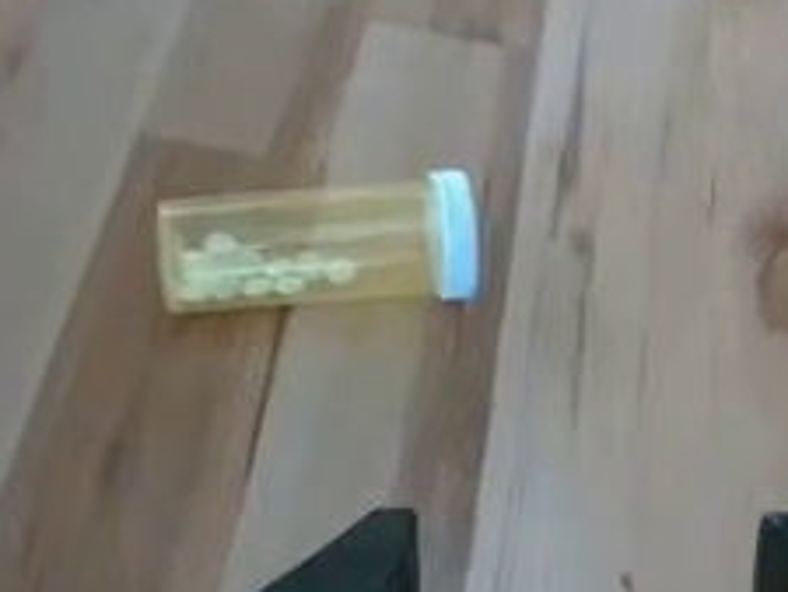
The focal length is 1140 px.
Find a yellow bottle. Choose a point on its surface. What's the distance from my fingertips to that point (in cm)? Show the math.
Where the fingertips would meet: at (610, 569), depth ~ 11.0 cm
Yellow bottle: at (330, 243), depth ~ 24.4 cm
Forward = object depth - fingertip depth = 24.4 - 11.0 = 13.4 cm
Right of the fingertips ~ -4.8 cm
Down from the fingertips ~ -4.6 cm
Distance = sqrt(forward**2 + right**2 + down**2) = sqrt(13.4**2 + (-4.8)**2 + (-4.6)**2) = 15.0 cm
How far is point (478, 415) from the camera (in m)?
0.237
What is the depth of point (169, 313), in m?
0.239
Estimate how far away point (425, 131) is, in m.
0.274
